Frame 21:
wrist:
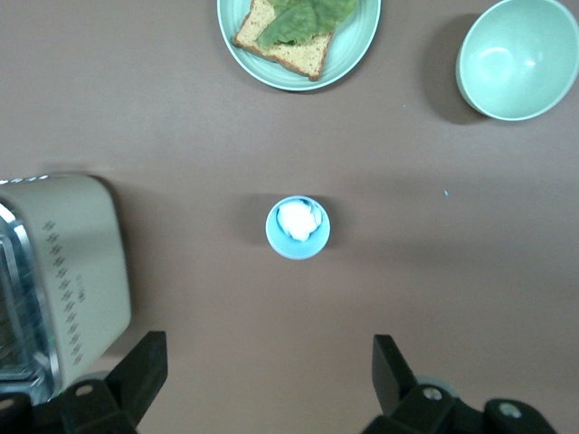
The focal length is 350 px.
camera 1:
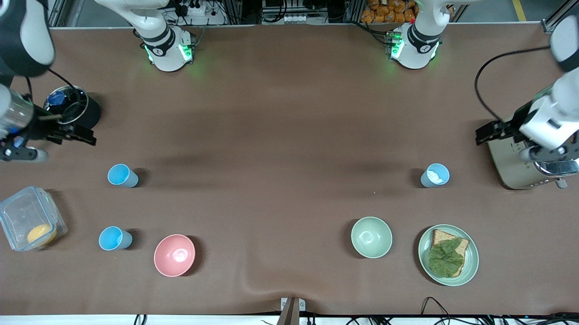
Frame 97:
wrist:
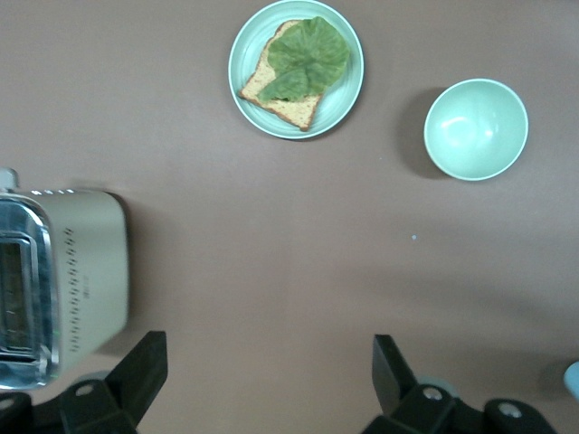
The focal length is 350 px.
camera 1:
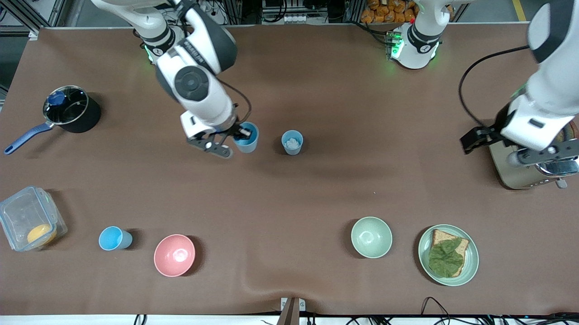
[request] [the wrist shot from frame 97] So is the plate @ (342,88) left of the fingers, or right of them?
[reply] Right
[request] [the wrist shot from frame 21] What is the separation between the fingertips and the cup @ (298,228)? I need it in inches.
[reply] 12.3 inches
